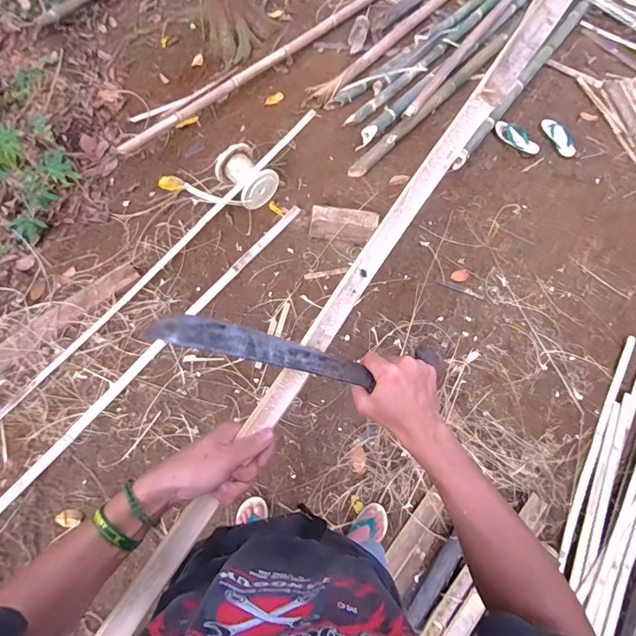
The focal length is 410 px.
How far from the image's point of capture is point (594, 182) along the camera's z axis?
2.004m

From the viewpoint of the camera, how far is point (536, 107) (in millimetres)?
2181

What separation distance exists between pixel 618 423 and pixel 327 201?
58.77 inches

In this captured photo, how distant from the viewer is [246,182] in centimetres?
170.1

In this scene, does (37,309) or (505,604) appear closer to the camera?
(505,604)

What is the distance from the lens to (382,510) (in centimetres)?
139.4

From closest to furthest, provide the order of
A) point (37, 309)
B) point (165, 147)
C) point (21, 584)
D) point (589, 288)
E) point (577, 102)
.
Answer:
point (21, 584) < point (37, 309) < point (589, 288) < point (165, 147) < point (577, 102)

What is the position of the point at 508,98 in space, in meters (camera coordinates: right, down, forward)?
(0.963, -1.107, 2.087)

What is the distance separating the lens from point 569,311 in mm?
1755

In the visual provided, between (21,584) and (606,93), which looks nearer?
(21,584)

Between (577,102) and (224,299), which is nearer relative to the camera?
(224,299)

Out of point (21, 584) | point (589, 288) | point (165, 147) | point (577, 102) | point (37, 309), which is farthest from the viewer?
point (577, 102)

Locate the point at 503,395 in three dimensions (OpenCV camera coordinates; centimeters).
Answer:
(71.0, 29.7, 158.8)

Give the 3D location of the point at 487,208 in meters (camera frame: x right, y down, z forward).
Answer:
(0.776, -0.502, 1.897)

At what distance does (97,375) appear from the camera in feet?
5.066

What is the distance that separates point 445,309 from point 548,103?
1.385 metres

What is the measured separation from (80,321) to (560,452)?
1880 mm

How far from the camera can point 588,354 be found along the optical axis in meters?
1.688

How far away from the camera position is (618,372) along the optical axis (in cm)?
165.1

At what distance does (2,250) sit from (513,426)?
2176mm

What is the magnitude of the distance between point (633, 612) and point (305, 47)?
272.5 centimetres

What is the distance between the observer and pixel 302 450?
1487 millimetres

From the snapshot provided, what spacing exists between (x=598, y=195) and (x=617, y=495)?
1358mm
